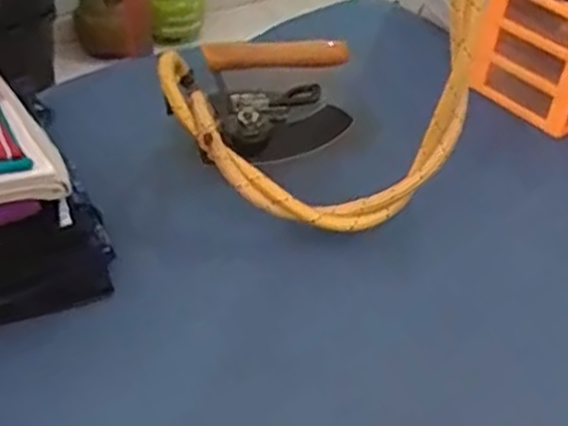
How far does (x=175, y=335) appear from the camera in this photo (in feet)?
2.199

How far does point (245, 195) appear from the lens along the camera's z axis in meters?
0.733

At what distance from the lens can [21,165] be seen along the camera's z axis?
25.09 inches

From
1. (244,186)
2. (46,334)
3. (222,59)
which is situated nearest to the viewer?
(46,334)

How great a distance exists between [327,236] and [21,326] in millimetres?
294

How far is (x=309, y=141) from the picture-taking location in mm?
868

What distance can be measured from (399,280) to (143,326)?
0.245 meters

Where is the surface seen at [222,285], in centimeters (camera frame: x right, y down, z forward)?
(-5.8, 7.1, 69.7)

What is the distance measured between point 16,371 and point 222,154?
0.280m

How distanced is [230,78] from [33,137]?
237 mm

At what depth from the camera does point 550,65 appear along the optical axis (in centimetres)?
94.7

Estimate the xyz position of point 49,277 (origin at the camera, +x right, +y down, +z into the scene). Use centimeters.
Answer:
(-21.0, 5.9, 66.6)

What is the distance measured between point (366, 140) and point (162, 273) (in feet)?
1.087

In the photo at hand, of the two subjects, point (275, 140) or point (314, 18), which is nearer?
point (275, 140)

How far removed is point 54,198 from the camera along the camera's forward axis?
65.8 centimetres

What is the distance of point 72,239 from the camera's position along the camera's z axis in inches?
26.63

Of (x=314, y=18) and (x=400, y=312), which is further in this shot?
(x=314, y=18)

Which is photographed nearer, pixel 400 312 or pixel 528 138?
pixel 400 312

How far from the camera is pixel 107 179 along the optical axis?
77.8 cm

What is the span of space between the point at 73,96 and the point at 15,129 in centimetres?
21.6

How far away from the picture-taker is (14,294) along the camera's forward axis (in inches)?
25.86

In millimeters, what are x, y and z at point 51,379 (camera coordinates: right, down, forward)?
(-200, 145, 636)

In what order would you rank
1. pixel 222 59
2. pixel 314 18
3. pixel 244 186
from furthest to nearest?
pixel 314 18 > pixel 222 59 > pixel 244 186
